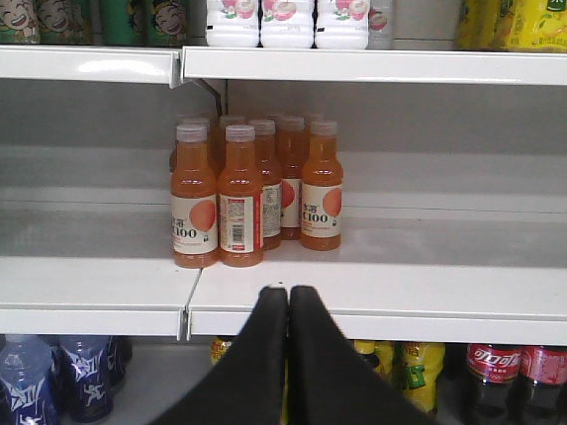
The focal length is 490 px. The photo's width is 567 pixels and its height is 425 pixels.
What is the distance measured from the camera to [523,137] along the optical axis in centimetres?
86.2

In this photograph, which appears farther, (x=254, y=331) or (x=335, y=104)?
(x=335, y=104)

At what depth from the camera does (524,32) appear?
56.8 cm

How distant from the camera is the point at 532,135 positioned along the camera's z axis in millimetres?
860

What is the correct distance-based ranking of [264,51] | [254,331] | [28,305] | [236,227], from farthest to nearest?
[236,227]
[28,305]
[264,51]
[254,331]

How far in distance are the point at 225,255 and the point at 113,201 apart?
318mm

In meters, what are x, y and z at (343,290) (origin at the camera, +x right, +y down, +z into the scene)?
(0.078, 0.101, 0.641)

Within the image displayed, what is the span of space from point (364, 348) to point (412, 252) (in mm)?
167

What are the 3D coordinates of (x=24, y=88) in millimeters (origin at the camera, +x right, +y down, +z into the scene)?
(-444, -213, 844)

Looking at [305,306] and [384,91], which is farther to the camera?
[384,91]

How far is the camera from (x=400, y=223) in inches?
34.62

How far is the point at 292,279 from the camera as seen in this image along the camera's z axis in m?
0.67

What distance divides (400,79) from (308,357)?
44.0 cm

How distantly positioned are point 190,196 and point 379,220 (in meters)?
0.38

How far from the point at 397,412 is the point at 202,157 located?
0.61 meters

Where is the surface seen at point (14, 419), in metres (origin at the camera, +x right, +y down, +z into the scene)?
(-0.383, 0.296, 0.713)

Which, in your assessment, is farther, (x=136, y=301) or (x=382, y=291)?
(x=382, y=291)

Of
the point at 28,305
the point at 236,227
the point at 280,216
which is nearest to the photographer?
the point at 28,305

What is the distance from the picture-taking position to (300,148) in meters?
0.76

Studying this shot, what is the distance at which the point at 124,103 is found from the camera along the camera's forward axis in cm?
85.4

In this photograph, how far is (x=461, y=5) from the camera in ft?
2.53

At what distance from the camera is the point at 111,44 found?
759 mm

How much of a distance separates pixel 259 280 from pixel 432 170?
412 millimetres
